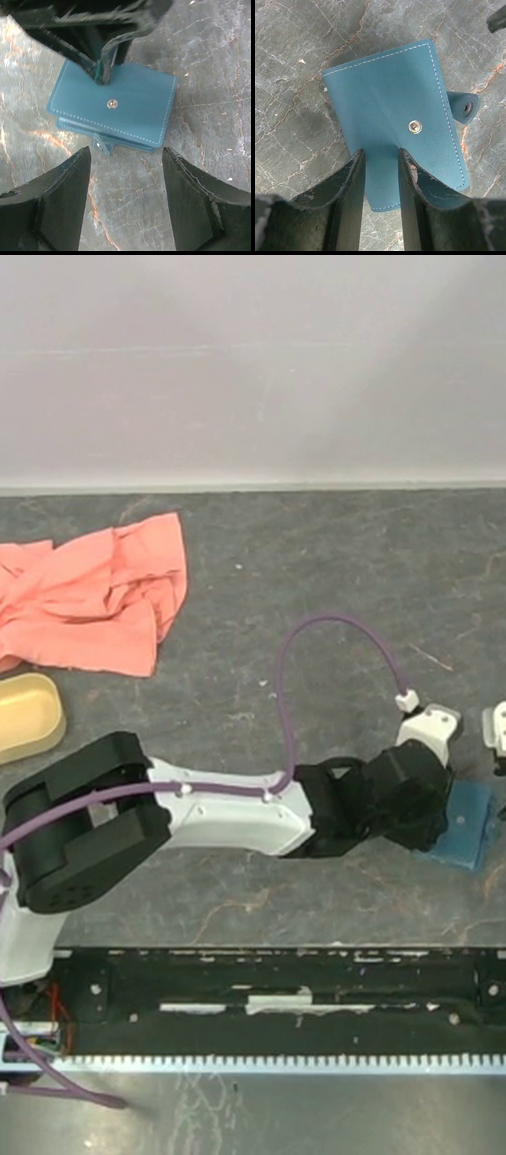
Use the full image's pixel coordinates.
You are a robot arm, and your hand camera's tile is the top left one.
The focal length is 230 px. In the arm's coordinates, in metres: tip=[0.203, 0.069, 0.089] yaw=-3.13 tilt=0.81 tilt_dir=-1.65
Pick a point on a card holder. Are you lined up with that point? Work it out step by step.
Card holder: at (117, 104)
Where the gripper would land, going straight down: (121, 140)
Offset right in the picture: about -0.004 m
Offset up in the picture: about 0.032 m
Picture right, in the arm's axes = (cos(yaw), sin(yaw)) = (cos(-3.13), sin(-3.13)) = (-1.000, -0.012)
Picture up, in the arm's axes = (-sin(yaw), cos(yaw)) = (0.012, -1.000)
Move = offset right * picture right + offset up * picture up = -0.004 * (-1.000, -0.012) + 0.032 * (0.012, -1.000) = (0.004, -0.032) m
Target = tip + move = (0.203, 0.069) + (0.004, -0.032) = (0.207, 0.037) m
Length of the move = sqrt(0.004^2 + (-0.032)^2) = 0.032 m
Lined up (within 0.02 m)? 0.032 >= 0.02, so no
